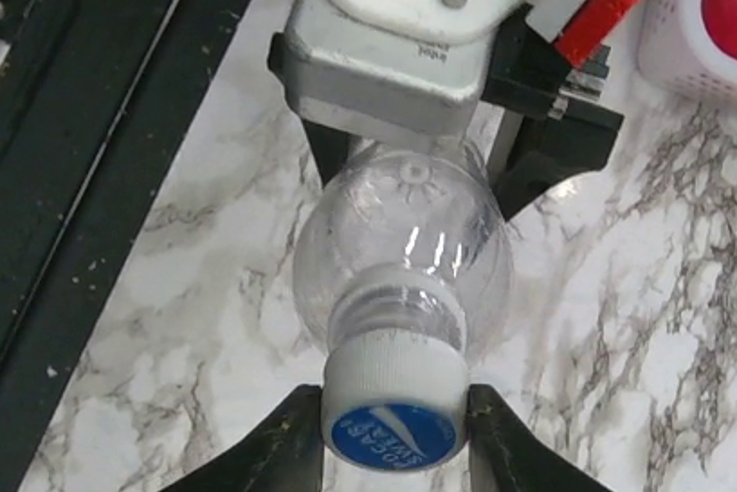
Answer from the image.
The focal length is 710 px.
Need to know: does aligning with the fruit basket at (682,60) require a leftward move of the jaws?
nope
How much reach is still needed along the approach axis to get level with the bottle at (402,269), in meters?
The axial distance from the jaws to the bottle at (402,269) is 0.028 m.
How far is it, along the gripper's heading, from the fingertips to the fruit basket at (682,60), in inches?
Moving straight along its axis, the tool tip reaches the level of the fruit basket at (682,60) after 12.6 in.
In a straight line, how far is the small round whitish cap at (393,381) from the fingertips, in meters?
The distance separating the small round whitish cap at (393,381) from the fingertips is 0.014 m.
